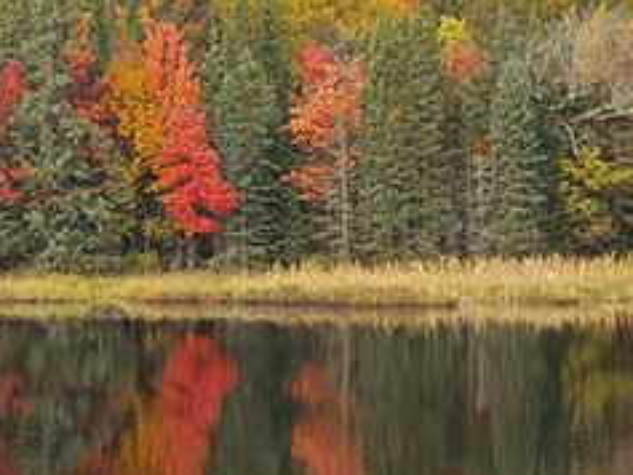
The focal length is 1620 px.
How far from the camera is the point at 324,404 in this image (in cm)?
3848

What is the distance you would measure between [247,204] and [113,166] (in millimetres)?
6262

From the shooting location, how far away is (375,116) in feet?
241

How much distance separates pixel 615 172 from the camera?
74.4m

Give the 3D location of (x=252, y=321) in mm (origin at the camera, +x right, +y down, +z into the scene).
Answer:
(-2391, 3130, 60248)

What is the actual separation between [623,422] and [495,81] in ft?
139

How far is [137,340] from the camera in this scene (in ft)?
175

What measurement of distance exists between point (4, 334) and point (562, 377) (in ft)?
70.9

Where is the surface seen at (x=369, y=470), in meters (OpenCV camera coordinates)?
(0.98, 4.35, 30.30)

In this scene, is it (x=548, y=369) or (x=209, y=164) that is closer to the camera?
(x=548, y=369)

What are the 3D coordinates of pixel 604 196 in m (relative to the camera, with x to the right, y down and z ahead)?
(13.21, -1.90, 75.85)

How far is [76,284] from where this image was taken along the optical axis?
2629 inches

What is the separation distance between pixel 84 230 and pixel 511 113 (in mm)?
19491

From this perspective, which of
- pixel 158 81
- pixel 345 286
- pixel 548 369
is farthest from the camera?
pixel 158 81

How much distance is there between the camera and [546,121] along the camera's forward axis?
7577 cm

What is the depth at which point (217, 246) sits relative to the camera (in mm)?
74003

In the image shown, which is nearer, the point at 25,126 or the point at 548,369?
the point at 548,369

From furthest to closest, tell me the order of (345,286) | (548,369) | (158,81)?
(158,81), (345,286), (548,369)

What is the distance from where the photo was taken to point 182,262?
2950 inches

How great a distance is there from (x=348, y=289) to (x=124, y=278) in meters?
10.3

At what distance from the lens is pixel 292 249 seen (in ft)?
247

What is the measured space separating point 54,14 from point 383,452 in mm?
45847

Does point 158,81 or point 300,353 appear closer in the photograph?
point 300,353
